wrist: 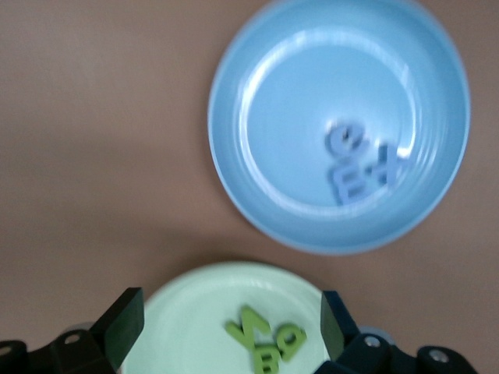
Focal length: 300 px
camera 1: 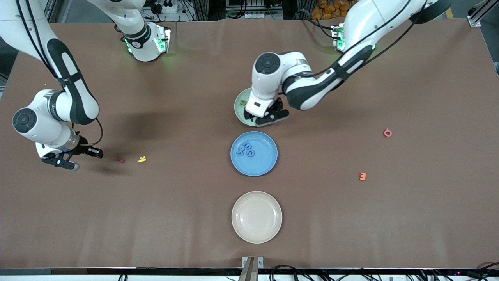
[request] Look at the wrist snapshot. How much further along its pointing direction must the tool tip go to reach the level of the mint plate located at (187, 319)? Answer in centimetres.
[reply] 9.6 cm
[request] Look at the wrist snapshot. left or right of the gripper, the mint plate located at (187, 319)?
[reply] left
